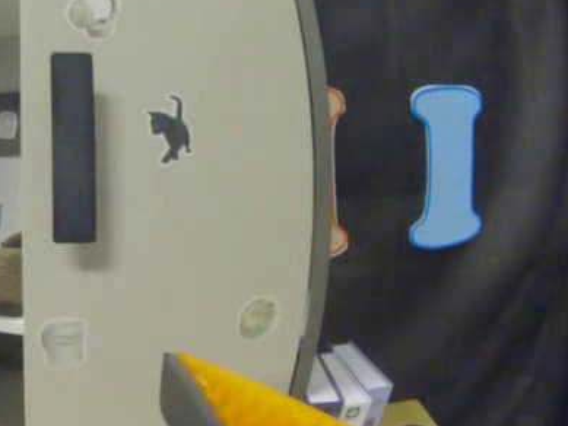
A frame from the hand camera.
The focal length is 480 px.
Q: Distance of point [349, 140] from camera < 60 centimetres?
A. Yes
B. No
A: B
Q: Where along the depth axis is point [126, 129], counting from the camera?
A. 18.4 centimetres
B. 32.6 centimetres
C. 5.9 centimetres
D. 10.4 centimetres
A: B
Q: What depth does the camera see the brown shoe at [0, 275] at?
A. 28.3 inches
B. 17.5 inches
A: B
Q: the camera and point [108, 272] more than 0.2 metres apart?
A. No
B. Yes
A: B
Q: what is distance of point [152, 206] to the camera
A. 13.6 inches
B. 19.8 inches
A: A
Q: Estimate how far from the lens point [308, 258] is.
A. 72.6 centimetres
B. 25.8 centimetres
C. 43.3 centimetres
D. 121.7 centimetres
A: C
